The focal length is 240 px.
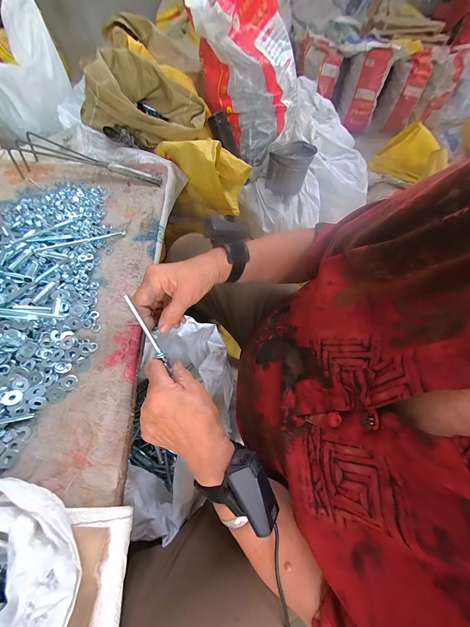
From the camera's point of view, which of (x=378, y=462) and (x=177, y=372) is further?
(x=177, y=372)

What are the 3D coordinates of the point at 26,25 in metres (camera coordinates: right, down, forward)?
(-0.665, -0.915, 0.757)

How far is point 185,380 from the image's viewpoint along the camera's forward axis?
0.30 m

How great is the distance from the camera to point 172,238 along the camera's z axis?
0.77 meters

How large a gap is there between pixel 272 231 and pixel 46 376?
702 millimetres

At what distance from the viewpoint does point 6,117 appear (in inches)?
35.83

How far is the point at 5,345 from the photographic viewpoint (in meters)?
0.32

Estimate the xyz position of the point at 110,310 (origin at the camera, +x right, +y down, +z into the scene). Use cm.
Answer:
(-19.8, -0.5, 38.0)

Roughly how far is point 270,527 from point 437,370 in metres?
0.20

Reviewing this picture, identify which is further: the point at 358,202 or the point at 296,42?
the point at 296,42

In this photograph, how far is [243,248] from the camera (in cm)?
34.8

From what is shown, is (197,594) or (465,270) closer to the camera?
(465,270)

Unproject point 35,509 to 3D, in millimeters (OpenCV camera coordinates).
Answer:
(-186, 182, 224)

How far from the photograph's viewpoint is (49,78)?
0.86 m

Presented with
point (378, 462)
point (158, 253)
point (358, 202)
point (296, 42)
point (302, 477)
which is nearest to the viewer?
point (378, 462)

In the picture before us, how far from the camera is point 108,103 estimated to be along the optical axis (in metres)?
0.57

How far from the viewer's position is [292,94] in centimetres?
78.7

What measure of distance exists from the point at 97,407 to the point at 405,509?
12.92 inches

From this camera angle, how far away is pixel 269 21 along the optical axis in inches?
26.90

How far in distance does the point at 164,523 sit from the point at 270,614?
6.07 inches

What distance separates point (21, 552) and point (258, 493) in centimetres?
20.4

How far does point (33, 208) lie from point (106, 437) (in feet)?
1.51

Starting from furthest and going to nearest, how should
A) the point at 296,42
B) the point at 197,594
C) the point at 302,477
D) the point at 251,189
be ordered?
1. the point at 296,42
2. the point at 251,189
3. the point at 197,594
4. the point at 302,477
